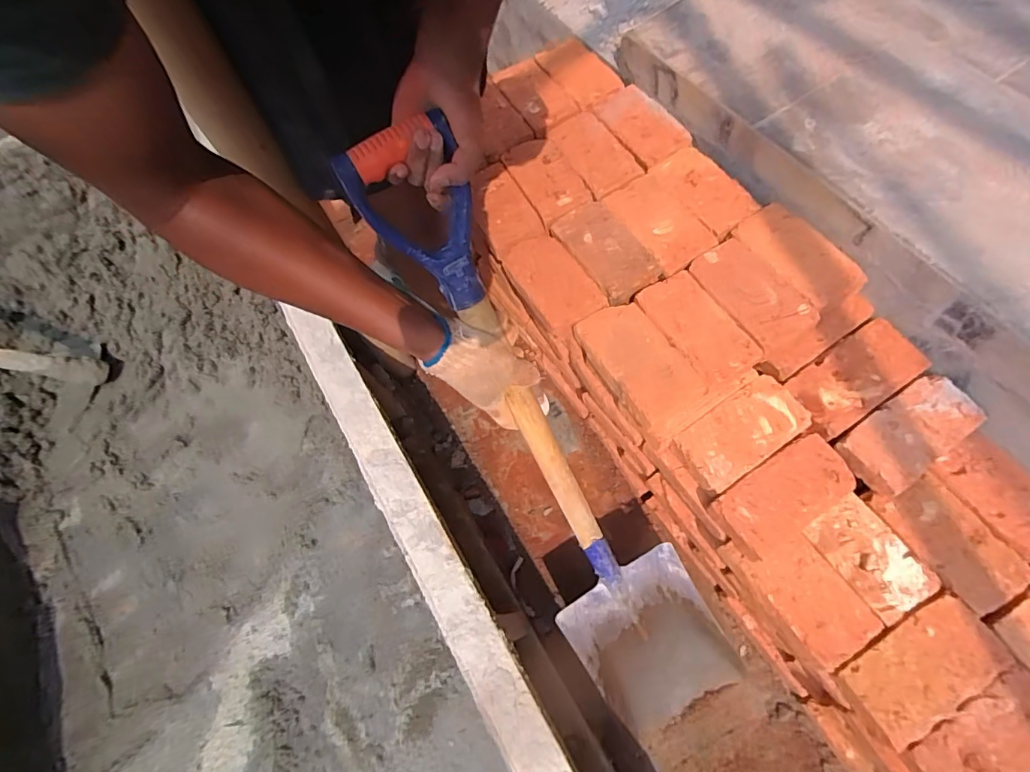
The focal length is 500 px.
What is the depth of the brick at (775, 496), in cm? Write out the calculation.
Edges: (729, 536), (839, 455)
Actual span ≈ 20.0 cm
Span in the image = √((839 - 729)² + (536 - 455)²) = 137 px
Depth = focal length × actual span / span in the image = 500 × 20.0 / 137 = 73.0 cm
